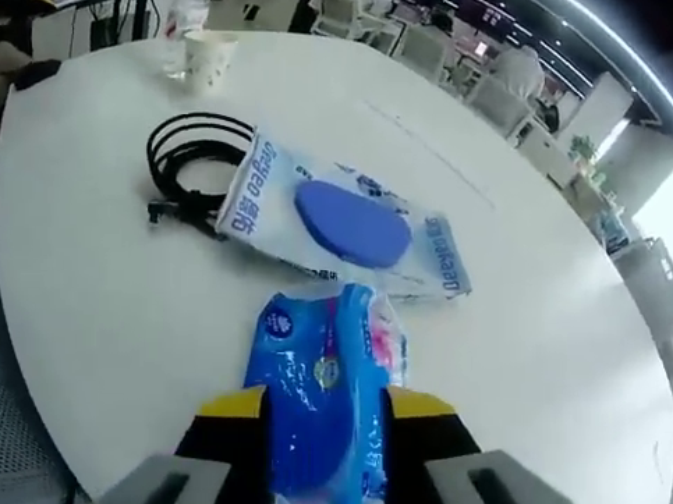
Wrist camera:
Say whether the blue tissue pack at column 329, row 389 sits closer to the lens than the surface at column 220, row 158 does. Write 1 for yes and 0 for no.
1
What's the difference between how far the wipes pouch at column 343, row 222 is and how far the table at column 99, row 312 is from the camera in meters? Leave out the unit.
0.098
Which one is more in the foreground, the surface at column 319, row 14 or the surface at column 289, row 302?
surface at column 289, row 302
Pick the nearer of the surface at column 321, row 348 and the surface at column 432, row 365.
surface at column 321, row 348
The surface at column 379, row 227 and the surface at column 368, row 39: which of them is farther from the lens?
surface at column 368, row 39
Can you estimate how far the wipes pouch at column 343, row 222 is from the table at column 99, row 312 in meters? Leave out the unit.
0.192
how far apart the blue tissue pack at column 329, row 389 and the surface at column 289, row 302
I need it in meters. Leave out the unit.
0.059
